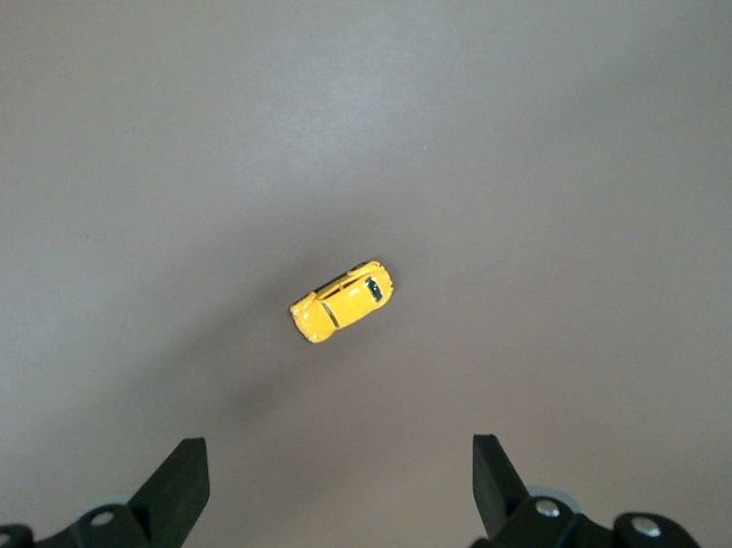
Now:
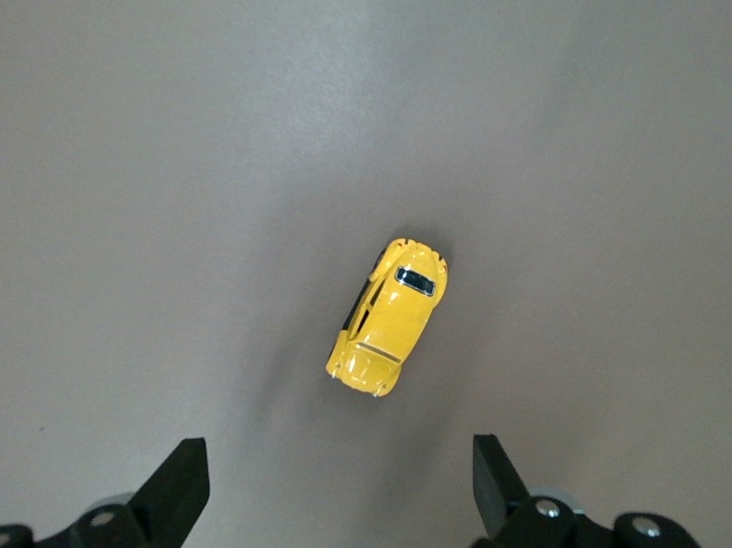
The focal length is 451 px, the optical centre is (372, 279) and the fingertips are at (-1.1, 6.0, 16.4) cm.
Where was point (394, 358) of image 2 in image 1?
[336, 323]
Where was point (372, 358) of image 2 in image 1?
[323, 316]
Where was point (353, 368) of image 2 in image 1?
[307, 317]
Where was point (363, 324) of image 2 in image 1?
[331, 295]
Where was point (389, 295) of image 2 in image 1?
[353, 289]
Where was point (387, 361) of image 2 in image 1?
[330, 323]
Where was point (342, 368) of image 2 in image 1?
[301, 313]
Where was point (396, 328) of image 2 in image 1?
[347, 308]
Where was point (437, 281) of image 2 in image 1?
[383, 296]
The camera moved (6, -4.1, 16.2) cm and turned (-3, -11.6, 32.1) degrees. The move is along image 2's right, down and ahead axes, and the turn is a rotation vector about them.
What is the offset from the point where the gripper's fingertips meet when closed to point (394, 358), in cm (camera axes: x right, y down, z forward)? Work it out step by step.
Match in image 1: (336, 323)
Lens distortion: small
Without the rotation = (336, 323) rotated by (3, 11.6, -32.1) degrees = (446, 288)
Parallax in y = 288 - 358 = -70 px
Pixels from centre = 288 - 279 = 9 px
Depth = (focal length · move down - pixels from centre · move ahead) / parallax = (451 · (-4.1) - 9 · 16.2) / (-70) = (-1849.1 - 145.8) / (-70) = -1994.9 / (-70) = 28.5 cm
Right of the camera = (x - centre x) · depth / focal length = (394 - 372) · 28.5 / 451 = 1.4 cm
Down from the camera = (y - centre y) · depth / focal length = (358 - 279) · 28.5 / 451 = 5.0 cm
From the fingertips = (right, down, depth) - fingertips = (1.4, 5.0, 28.5) - (-1.1, 6.0, 16.4) = (2.5, -1.0, 12.1) cm
Would closing now pinch that exact spot? no
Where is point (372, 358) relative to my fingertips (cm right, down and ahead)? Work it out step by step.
Match in image 1: (323, 316)
Lens distortion: small
Without the rotation = (323, 316) rotated by (3, 11.6, -32.1) degrees = (431, 289)
Parallax in y = 289 - 358 = -69 px
Pixels from centre = 289 - 279 = 10 px
Depth = (focal length · move down - pixels from centre · move ahead) / parallax = (451 · (-4.1) - 10 · 16.2) / (-69) = (-1849.1 - 162) / (-69) = -2011.1 / (-69) = 29.1 cm
Right of the camera = (x - centre x) · depth / focal length = (372 - 372) · 29.1 / 451 = 0.0 cm
Down from the camera = (y - centre y) · depth / focal length = (358 - 279) · 29.1 / 451 = 5.1 cm
From the fingertips = (right, down, depth) - fingertips = (0.0, 5.1, 29.1) - (-1.1, 6.0, 16.4) = (1.1, -0.9, 12.7) cm
Would closing now pinch that exact spot? no
